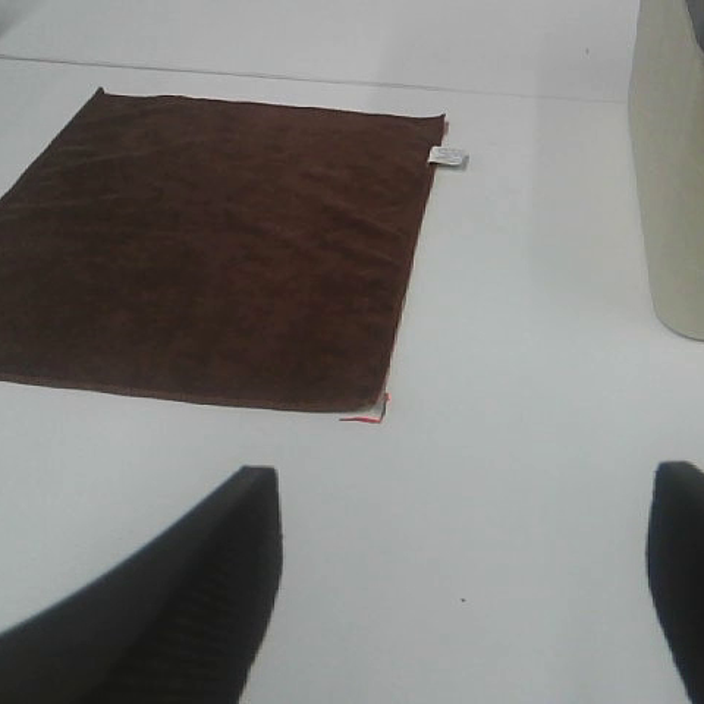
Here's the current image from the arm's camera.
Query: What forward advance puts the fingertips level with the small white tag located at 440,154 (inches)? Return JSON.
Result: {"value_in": 14.4}
